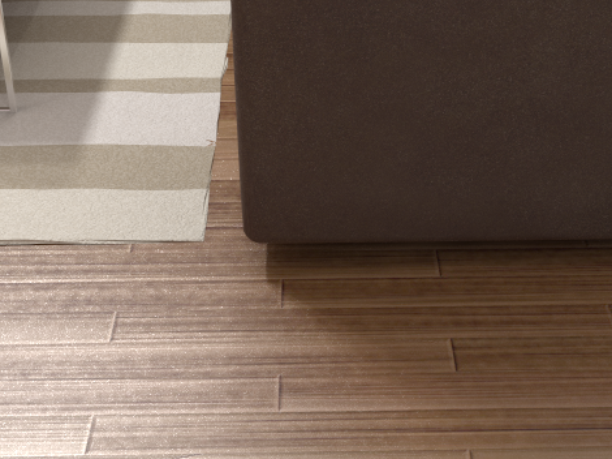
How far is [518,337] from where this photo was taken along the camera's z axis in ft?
6.42

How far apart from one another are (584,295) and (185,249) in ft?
2.41

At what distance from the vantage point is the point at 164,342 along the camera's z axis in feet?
6.43

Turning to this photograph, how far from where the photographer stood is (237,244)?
2193 mm

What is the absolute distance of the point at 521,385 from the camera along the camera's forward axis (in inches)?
73.2

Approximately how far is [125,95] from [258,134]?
823mm

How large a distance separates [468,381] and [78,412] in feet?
2.02

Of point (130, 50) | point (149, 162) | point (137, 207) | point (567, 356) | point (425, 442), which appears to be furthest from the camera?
point (130, 50)

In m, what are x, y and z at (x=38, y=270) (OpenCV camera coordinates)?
(-0.49, 0.07, 2.13)

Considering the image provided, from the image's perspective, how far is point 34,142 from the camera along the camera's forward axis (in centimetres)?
251

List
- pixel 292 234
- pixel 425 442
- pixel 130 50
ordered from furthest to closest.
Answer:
1. pixel 130 50
2. pixel 292 234
3. pixel 425 442

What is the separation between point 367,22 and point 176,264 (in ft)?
1.98

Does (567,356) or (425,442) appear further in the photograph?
(567,356)

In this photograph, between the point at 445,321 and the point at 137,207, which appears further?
the point at 137,207

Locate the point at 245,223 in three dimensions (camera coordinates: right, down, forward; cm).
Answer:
(-11, -1, 207)

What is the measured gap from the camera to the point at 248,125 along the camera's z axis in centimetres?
194

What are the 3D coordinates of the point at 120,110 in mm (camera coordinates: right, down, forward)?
(-424, -273, 2638)

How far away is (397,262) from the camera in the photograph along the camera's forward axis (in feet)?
7.01

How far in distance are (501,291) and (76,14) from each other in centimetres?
155

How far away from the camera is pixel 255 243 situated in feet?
7.21

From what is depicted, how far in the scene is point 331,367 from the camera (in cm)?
190

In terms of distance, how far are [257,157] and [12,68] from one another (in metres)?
1.08
